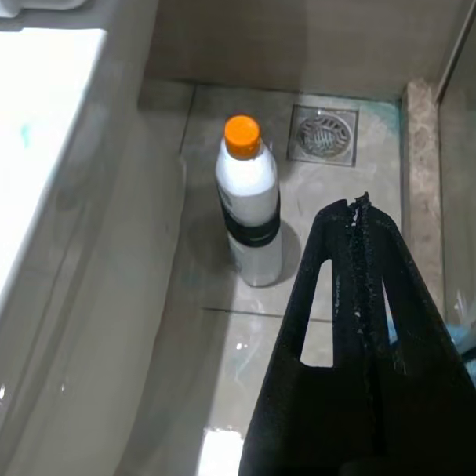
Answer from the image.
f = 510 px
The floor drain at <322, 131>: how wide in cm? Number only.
9.7
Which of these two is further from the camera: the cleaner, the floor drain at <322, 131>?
floor drain
